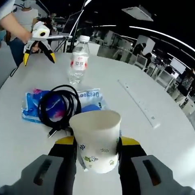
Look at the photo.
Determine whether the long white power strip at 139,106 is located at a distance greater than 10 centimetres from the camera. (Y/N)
Y

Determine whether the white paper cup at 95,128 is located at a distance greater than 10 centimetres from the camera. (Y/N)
N

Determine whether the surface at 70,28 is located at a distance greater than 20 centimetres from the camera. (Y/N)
Y

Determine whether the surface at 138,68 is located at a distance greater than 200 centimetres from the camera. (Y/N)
N

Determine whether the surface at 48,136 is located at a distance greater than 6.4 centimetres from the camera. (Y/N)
Y

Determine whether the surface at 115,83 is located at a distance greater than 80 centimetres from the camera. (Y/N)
N

